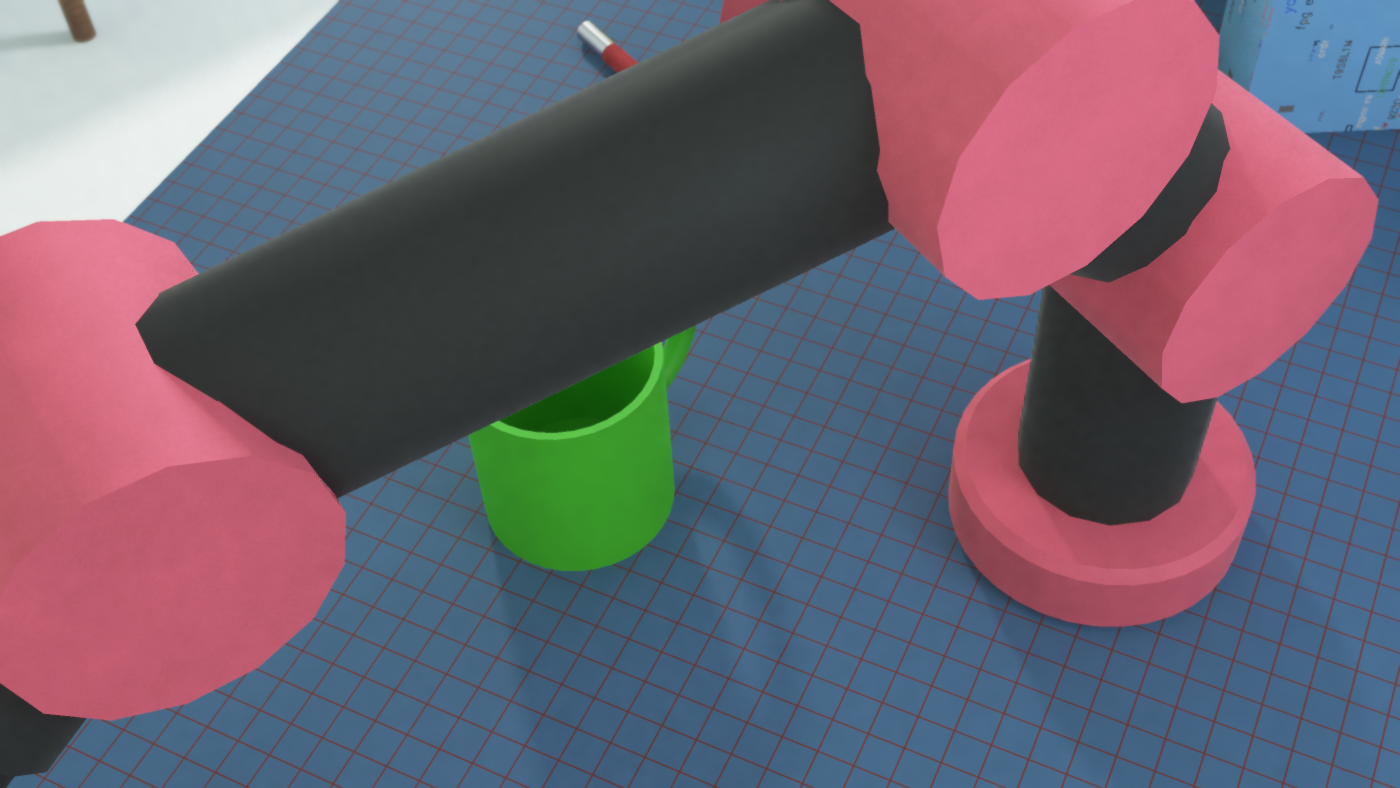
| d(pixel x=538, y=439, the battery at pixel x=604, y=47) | 31.1 centimeters |
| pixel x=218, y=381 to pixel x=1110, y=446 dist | 30.9 centimeters |
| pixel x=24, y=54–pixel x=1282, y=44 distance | 164.7 centimeters |
